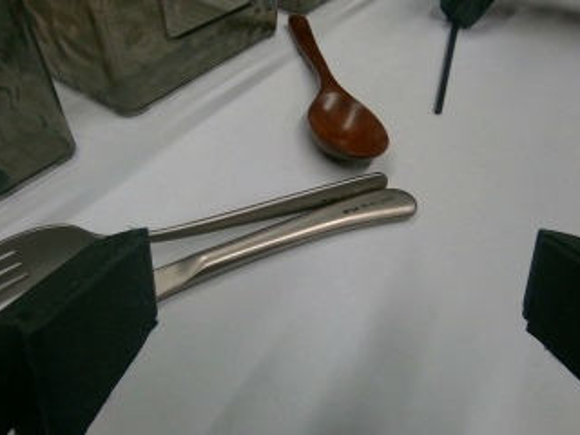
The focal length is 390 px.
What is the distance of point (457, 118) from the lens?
0.821ft

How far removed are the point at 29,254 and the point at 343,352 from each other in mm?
118

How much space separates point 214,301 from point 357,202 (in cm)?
8.0

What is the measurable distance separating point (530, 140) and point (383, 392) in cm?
19.5

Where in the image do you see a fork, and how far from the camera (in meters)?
(2,263), 0.138 meters

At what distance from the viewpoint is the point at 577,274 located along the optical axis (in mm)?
70

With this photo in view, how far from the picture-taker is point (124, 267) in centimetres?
7.7

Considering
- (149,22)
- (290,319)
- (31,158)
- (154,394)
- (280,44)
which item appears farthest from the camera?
(280,44)

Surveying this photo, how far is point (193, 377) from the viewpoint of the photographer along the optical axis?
13.3 cm

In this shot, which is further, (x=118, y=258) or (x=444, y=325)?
(x=444, y=325)

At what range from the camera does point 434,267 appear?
0.172 metres

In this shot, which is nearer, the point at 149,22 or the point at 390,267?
the point at 390,267

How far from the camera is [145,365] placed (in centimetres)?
13.5

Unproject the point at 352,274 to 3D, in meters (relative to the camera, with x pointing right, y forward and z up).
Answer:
(0.027, 0.166, -0.024)

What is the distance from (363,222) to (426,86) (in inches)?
5.83

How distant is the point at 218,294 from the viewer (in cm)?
15.5

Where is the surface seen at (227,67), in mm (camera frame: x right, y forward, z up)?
(-42, 265, 101)

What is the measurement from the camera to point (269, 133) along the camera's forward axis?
0.223 m

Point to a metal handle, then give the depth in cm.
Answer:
(319, 223), 17.6 cm
